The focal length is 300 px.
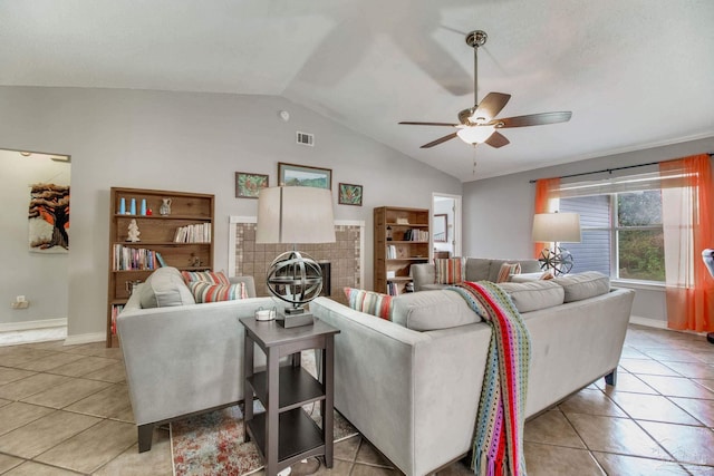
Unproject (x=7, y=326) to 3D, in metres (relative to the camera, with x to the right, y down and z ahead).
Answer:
(-4.13, 1.04, 3.58)

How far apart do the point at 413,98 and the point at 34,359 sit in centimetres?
476

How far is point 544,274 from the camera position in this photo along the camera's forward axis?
2.96 meters

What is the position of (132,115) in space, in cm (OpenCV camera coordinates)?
(-259, -141, 349)

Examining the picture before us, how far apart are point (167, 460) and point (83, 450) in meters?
0.49

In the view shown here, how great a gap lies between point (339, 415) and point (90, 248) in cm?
332

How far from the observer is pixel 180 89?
3.70 metres

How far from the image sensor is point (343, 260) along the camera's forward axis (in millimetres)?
4887

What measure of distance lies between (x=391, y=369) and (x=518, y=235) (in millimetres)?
5070

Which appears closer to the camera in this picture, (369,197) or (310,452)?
(310,452)

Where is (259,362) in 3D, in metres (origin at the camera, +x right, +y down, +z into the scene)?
(-0.62, 0.79, 1.92)

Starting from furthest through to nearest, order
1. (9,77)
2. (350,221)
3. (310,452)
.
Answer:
(350,221) → (9,77) → (310,452)

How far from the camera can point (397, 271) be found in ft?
18.2

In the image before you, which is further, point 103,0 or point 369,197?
point 369,197

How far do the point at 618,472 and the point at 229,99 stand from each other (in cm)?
494

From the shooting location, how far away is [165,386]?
163cm

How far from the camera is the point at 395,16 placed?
2.53m

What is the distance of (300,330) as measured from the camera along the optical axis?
147 centimetres

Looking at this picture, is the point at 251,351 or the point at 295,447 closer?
the point at 295,447

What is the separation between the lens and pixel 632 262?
431 centimetres

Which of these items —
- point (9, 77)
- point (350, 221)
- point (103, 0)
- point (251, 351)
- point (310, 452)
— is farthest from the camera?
point (350, 221)

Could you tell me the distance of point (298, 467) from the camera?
147 centimetres

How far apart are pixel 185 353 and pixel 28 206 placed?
12.5ft
